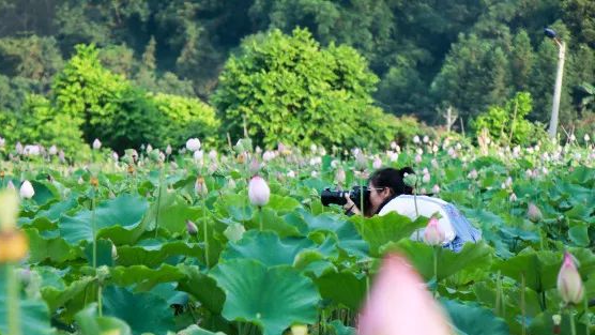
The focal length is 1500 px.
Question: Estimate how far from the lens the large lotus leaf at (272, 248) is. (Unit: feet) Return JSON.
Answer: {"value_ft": 16.3}

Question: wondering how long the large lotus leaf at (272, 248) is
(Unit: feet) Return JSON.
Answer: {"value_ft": 1.2}

